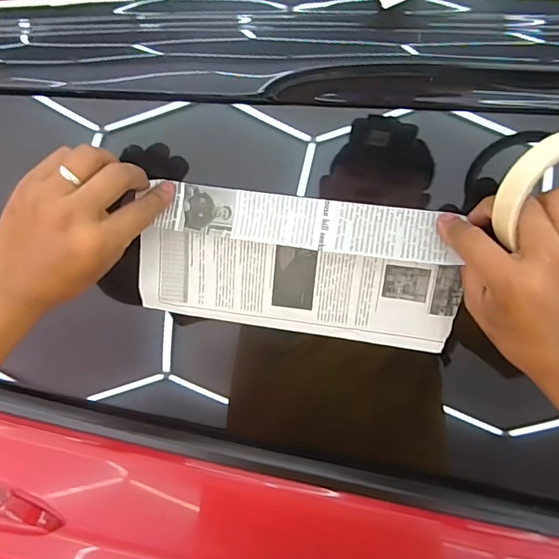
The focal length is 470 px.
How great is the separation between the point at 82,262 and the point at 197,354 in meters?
1.142

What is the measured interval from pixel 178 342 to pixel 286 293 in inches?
43.55

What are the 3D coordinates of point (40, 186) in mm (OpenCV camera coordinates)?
(-166, -65, 331)

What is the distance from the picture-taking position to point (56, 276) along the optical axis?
33.4 cm

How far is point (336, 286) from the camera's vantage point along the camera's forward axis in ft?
1.312

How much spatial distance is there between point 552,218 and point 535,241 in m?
0.018

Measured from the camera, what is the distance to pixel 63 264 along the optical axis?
32.8cm

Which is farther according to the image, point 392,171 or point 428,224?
point 392,171

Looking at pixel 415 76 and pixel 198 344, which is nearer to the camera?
pixel 415 76

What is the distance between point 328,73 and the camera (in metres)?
0.343

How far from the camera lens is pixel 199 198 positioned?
0.391 metres

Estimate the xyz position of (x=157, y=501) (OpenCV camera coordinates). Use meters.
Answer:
(-0.352, 0.638, 1.365)

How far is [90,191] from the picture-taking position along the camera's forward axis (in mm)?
326

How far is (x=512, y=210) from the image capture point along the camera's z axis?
11.78 inches

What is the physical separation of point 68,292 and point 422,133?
2.188 feet

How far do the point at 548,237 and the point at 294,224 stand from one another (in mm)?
177

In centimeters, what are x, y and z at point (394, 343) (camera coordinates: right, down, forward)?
(10.0, 5.6, 41.2)

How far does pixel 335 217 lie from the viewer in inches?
14.72

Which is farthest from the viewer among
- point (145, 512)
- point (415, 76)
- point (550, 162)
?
point (145, 512)

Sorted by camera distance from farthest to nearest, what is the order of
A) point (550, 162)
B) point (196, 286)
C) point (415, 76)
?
point (196, 286)
point (415, 76)
point (550, 162)

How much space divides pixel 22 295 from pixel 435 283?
0.312 meters

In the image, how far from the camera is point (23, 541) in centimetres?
116.1

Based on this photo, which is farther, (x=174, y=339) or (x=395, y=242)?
(x=174, y=339)
